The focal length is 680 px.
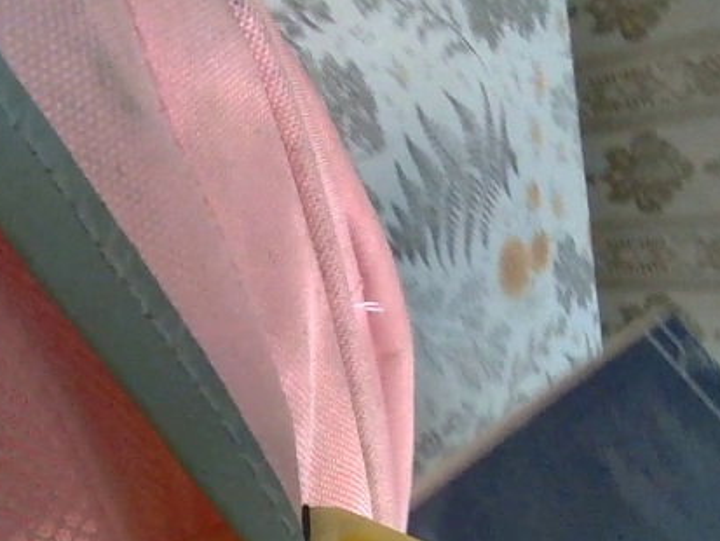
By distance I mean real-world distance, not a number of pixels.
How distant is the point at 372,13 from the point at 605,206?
359mm

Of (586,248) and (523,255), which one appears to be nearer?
(523,255)

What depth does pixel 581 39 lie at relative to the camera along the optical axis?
597 millimetres

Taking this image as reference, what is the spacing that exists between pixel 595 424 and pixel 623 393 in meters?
0.015

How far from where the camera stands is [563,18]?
51.8 centimetres

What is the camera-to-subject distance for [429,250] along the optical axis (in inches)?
15.00

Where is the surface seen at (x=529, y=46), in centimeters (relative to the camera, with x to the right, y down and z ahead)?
(11.2, -15.0, 47.3)

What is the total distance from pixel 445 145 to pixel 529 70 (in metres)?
0.121

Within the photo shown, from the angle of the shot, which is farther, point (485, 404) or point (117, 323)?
point (485, 404)

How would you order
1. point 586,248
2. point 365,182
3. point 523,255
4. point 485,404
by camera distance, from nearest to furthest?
1. point 365,182
2. point 485,404
3. point 523,255
4. point 586,248

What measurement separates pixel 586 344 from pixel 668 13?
0.263 m

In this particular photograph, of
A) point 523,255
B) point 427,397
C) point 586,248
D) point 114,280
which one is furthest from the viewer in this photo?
point 586,248

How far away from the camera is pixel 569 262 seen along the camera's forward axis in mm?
528

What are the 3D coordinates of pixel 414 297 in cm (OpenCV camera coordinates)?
(2.8, 1.5, 36.9)

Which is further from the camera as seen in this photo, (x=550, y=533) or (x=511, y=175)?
(x=511, y=175)

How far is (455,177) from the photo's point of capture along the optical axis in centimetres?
40.2

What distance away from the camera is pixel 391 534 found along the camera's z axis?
0.080 m

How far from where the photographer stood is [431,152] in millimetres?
382

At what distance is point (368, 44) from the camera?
0.338m

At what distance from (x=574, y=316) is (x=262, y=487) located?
499 mm

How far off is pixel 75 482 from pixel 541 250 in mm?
440

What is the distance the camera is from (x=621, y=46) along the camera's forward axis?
579 mm

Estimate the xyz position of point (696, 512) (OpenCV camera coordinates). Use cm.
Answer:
(11.6, 8.4, 24.5)
